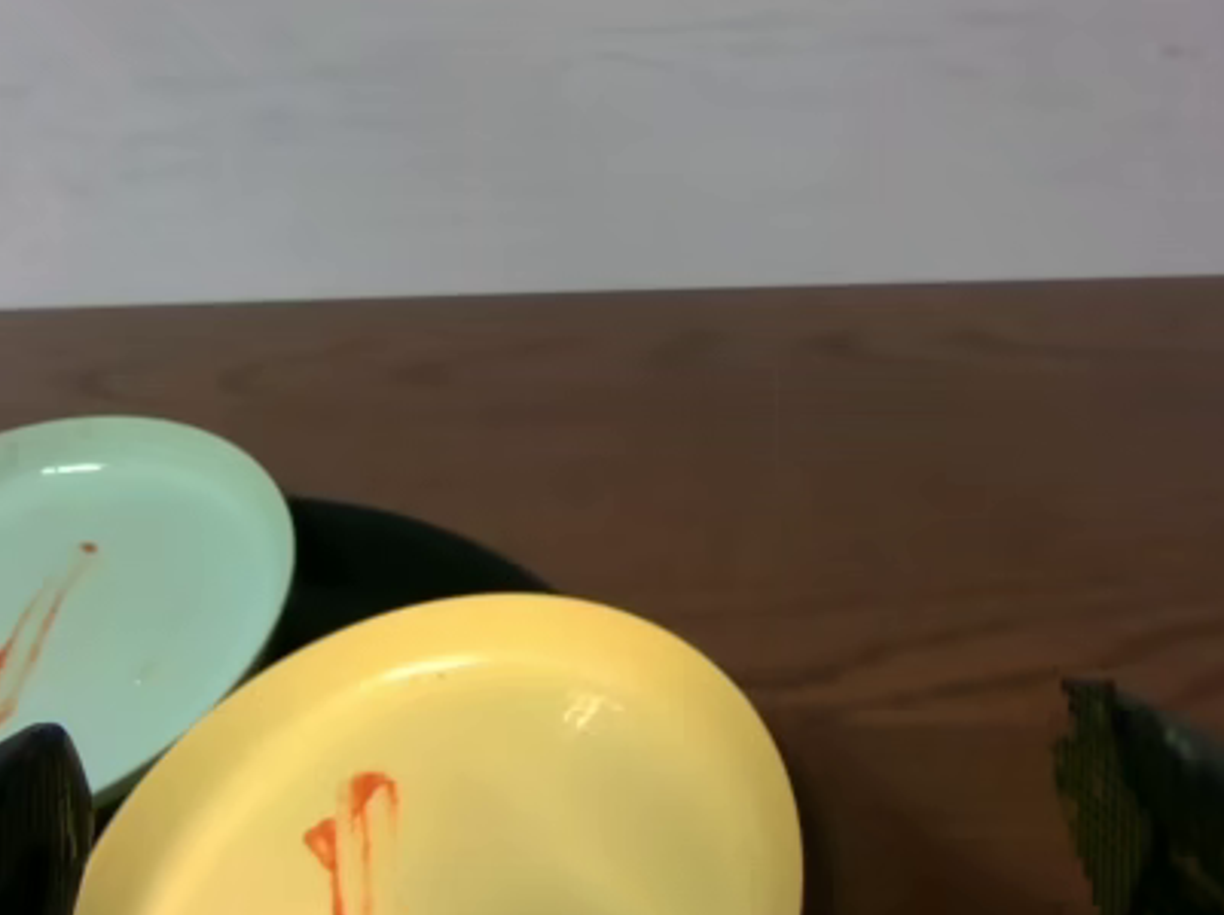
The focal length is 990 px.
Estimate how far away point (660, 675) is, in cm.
28.2
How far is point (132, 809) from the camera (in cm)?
26.7
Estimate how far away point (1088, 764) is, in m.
0.092
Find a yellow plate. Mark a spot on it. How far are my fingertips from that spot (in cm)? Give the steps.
Where the fingertips would meet: at (544, 789), depth ~ 9.5 cm
Yellow plate: at (477, 800), depth ~ 27.1 cm
Forward = object depth - fingertip depth = 27.1 - 9.5 = 17.6 cm
Right of the fingertips ~ -1.9 cm
Down from the fingertips ~ 6.8 cm
Straight-line distance = sqrt(forward**2 + right**2 + down**2) = sqrt(17.6**2 + (-1.9)**2 + 6.8**2) = 19.0 cm
